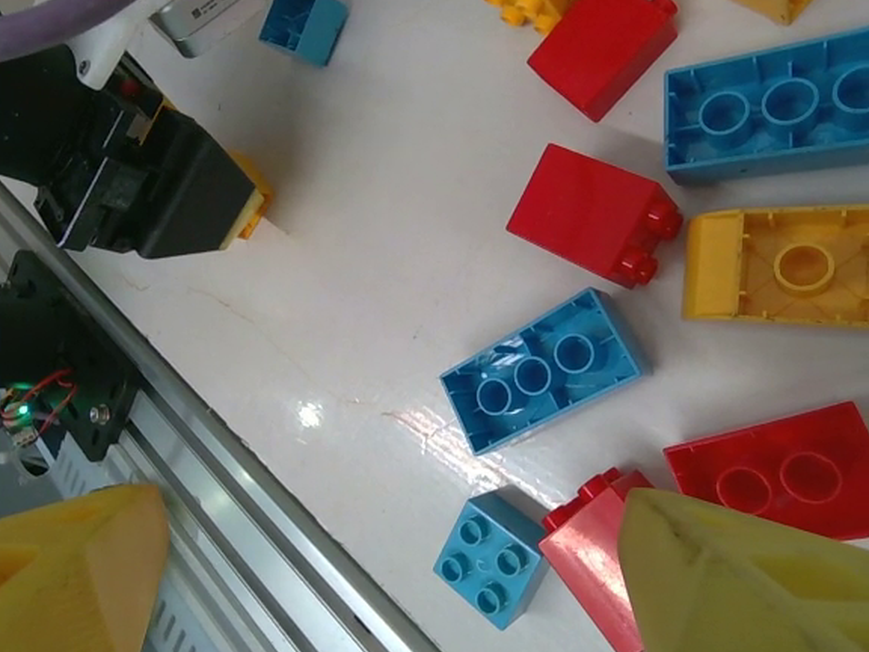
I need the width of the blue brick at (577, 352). Around 0.030 metres.
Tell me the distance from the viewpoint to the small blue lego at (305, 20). Around 0.292 metres.
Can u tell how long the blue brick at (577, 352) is Around 0.065 metres.
